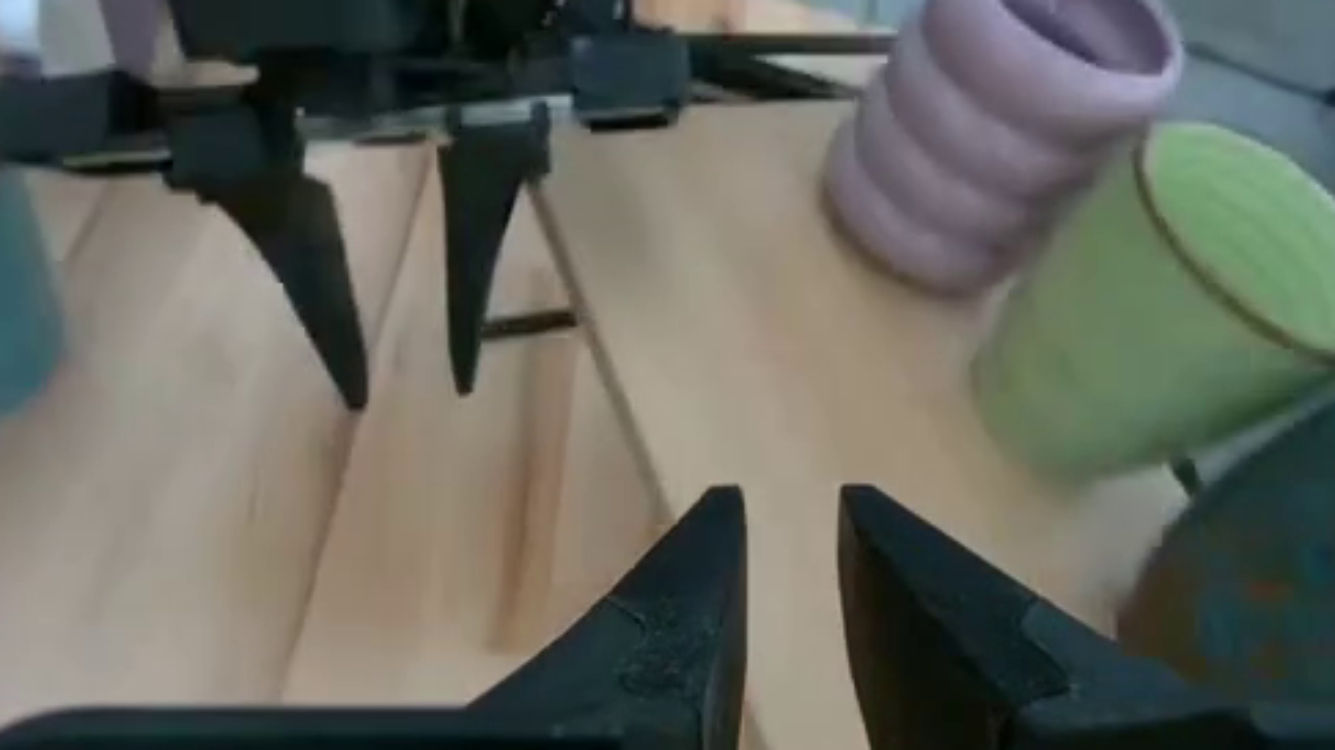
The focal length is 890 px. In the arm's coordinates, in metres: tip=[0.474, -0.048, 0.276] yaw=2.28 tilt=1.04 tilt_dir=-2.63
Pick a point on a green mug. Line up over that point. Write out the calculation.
Green mug: at (1201, 300)
Going straight down, the gripper lands: below the image
Gap right in the image ≈ 0.127 m
Gap up in the image ≈ 0.095 m
Image right, in the arm's axes = (cos(yaw), sin(yaw)) = (cos(2.28), sin(2.28)) = (-0.651, 0.759)
Image up, in the arm's axes = (-sin(yaw), cos(yaw)) = (-0.759, -0.651)
Move = gap right * image right + gap up * image up = 0.127 * (-0.651, 0.759) + 0.095 * (-0.759, -0.651) = (-0.155, 0.035) m
New position = tip + move = (0.474, -0.048) + (-0.155, 0.035) = (0.319, -0.013) m
Distance to move = sqrt((-0.155)^2 + 0.035^2) = 0.159 m
Lined up before the move (within 0.02 m)? 0.159 >= 0.02, so no
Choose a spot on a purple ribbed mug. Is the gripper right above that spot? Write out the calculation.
Purple ribbed mug: at (1031, 75)
Going straight down, the gripper lands: below the image
Gap right in the image ≈ 0.096 m
Gap up in the image ≈ 0.173 m
Image right, in the arm's axes = (cos(yaw), sin(yaw)) = (cos(2.28), sin(2.28)) = (-0.651, 0.759)
Image up, in the arm's axes = (-sin(yaw), cos(yaw)) = (-0.759, -0.651)
Move = gap right * image right + gap up * image up = 0.096 * (-0.651, 0.759) + 0.173 * (-0.759, -0.651) = (-0.194, -0.040) m
New position = tip + move = (0.474, -0.048) + (-0.194, -0.040) = (0.280, -0.088) m
Distance to move = sqrt((-0.194)^2 + (-0.040)^2) = 0.198 m
Lined up (within 0.02 m)? 0.198 >= 0.02, so no
